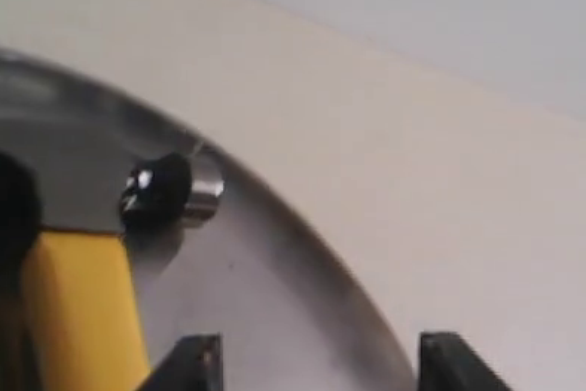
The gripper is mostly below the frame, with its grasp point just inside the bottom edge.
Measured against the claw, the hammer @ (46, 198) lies left.
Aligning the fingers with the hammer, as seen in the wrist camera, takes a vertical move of 0.3 cm up.
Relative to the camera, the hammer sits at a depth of 19.1 cm.
